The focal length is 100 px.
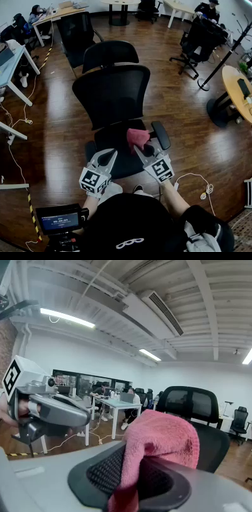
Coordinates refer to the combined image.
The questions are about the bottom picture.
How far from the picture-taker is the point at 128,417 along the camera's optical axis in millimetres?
2496

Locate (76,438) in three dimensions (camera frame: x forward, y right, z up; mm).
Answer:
(1597, -988, -994)

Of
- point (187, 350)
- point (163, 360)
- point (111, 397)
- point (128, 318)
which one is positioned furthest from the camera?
point (163, 360)

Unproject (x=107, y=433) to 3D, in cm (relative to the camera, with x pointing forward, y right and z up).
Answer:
(199.8, -43.8, -107.9)

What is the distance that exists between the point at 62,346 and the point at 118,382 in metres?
2.64

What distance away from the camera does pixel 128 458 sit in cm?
7.1

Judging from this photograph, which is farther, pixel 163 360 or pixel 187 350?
pixel 163 360

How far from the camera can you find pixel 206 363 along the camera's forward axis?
2924 mm

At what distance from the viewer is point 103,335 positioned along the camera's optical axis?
3048mm

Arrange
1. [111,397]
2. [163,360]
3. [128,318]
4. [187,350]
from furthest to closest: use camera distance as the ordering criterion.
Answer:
[163,360] → [187,350] → [111,397] → [128,318]

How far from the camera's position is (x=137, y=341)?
11.877ft

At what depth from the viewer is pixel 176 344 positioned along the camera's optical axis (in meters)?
3.10

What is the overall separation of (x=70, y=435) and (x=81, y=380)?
7.288 ft

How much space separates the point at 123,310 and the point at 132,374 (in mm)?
3234

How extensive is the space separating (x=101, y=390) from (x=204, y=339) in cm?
346.8

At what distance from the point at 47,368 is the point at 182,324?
400.7cm

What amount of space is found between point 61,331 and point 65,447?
2818 mm

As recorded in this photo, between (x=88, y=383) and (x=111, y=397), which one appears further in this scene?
(x=88, y=383)

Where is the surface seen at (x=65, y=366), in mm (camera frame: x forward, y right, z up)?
(2918, -2002, 670)

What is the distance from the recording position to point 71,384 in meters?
3.26

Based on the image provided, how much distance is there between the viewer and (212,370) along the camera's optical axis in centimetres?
274.2

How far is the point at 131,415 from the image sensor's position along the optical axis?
244.1 centimetres

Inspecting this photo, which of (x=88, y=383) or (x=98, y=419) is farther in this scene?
(x=88, y=383)
